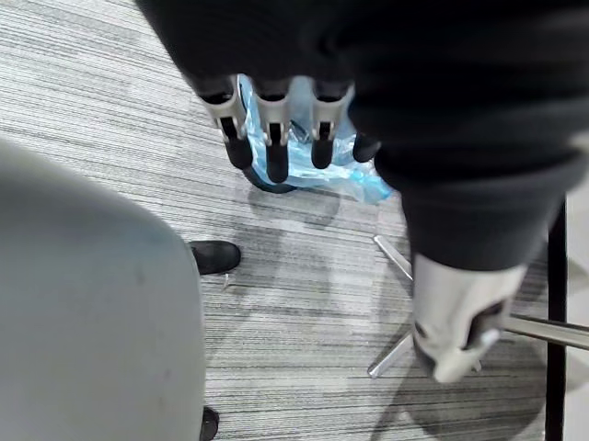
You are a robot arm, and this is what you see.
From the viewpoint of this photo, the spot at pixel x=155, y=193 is 507 millimetres away.
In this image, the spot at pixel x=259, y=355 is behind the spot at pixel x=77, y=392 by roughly 437 millimetres.
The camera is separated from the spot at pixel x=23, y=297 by 93 millimetres.
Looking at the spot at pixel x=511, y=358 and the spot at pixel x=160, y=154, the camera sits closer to the spot at pixel x=160, y=154.
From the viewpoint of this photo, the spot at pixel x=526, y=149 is 47 millimetres away.
